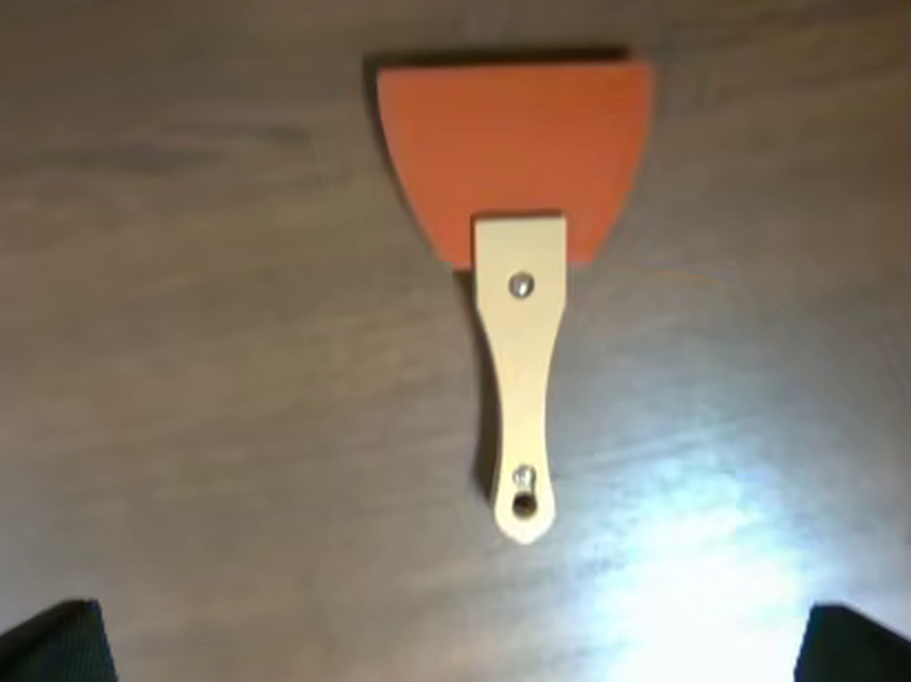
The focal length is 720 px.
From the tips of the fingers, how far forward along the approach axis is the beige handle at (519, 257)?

Approx. 7.4 inches.

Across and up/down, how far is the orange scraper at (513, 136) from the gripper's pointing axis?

Shift 0.9 inches to the right and 1.6 inches up.

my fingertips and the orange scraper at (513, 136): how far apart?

approx 8.1 inches

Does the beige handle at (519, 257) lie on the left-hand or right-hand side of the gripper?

Right, I think.

